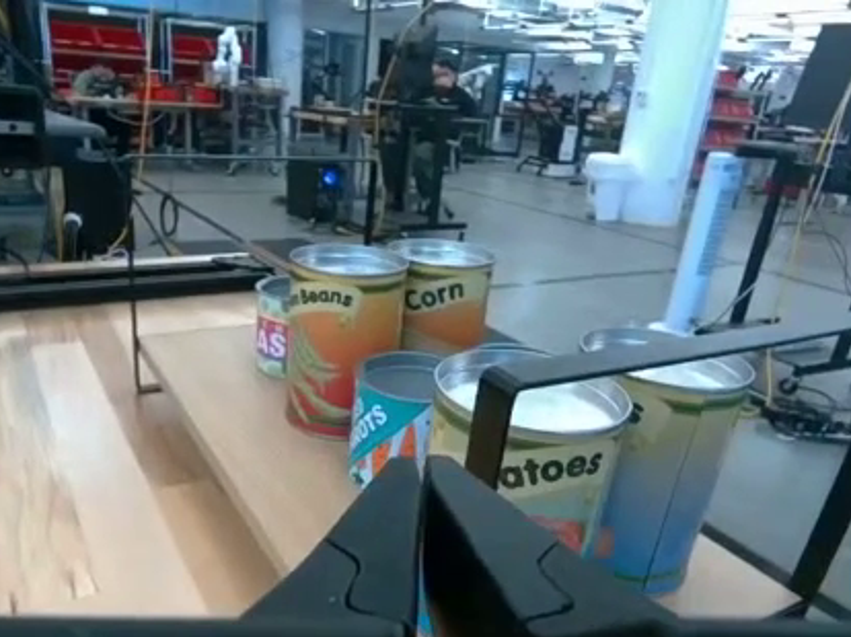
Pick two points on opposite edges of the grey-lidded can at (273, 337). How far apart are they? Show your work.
Physical span: about 7.3 cm
Edges: (273, 276), (273, 377)
Span in pixels = 377 - 276 = 101 px
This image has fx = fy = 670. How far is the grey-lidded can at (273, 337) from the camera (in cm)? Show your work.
Distance from the camera = focal length * physical span / span in pixels = 670 * 7.3 / 101 = 48.4 cm
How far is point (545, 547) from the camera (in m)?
0.072
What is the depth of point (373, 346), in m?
0.367
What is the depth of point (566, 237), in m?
5.119
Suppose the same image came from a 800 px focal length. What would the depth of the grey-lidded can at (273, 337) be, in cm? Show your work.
Distance from the camera = focal length * physical span / span in pixels = 800 * 7.3 / 101 = 57.8 cm
